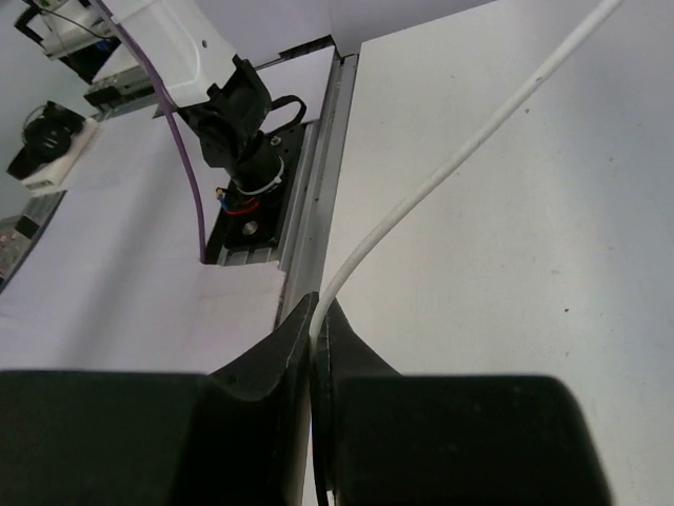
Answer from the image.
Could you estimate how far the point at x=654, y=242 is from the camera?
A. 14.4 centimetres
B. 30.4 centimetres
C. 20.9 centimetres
B
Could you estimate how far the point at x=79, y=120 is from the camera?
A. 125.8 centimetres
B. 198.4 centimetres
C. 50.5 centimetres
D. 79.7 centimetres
D
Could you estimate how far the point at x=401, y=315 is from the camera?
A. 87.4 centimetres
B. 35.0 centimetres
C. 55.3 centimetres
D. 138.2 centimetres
B
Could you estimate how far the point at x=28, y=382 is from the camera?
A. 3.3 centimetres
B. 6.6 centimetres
A
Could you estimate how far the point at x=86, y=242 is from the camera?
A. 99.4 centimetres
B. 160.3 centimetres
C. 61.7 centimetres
C
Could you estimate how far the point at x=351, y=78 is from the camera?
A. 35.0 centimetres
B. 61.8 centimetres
B
